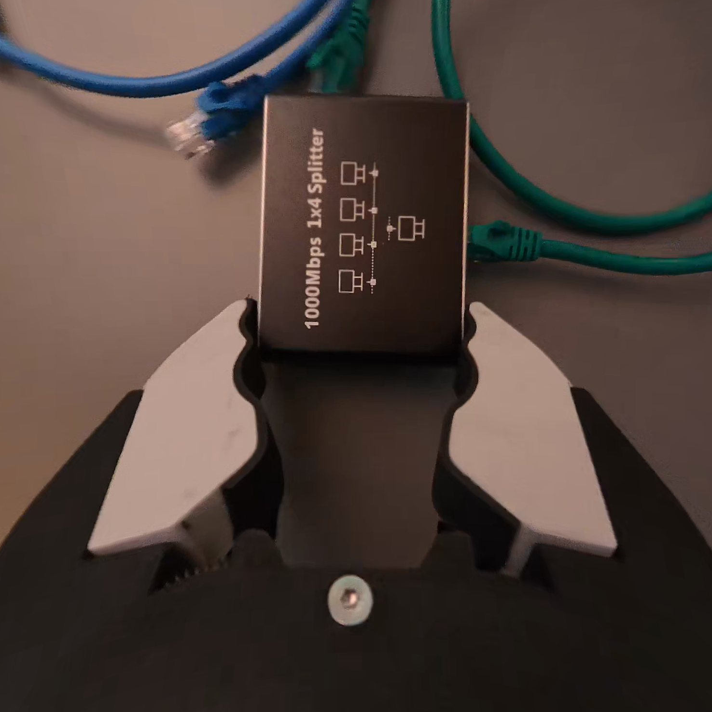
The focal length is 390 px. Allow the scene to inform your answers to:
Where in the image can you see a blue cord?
[150, 82]

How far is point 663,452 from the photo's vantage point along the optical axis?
146mm

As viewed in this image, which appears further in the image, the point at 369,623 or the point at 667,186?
the point at 667,186

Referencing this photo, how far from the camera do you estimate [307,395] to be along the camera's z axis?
146mm

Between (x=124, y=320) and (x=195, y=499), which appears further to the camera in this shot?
(x=124, y=320)

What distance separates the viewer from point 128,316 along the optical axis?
14.5cm

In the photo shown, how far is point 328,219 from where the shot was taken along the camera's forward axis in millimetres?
116

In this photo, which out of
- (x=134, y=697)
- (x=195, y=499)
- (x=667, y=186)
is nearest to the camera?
(x=134, y=697)

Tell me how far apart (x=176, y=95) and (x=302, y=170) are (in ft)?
0.228

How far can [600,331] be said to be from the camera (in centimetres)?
14.3

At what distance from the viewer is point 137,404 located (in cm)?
8.7

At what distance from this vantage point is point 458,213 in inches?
4.56

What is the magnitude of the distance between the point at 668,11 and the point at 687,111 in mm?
39

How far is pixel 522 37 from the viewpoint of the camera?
137mm

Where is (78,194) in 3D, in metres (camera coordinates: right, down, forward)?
(-0.103, -0.061, 0.143)

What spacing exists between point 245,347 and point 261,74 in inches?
4.33

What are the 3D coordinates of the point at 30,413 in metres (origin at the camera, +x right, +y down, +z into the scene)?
(-0.121, 0.020, 0.148)

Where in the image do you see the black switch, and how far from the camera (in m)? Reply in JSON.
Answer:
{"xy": [365, 222], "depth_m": 0.116}

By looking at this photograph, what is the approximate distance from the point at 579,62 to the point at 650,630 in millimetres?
175
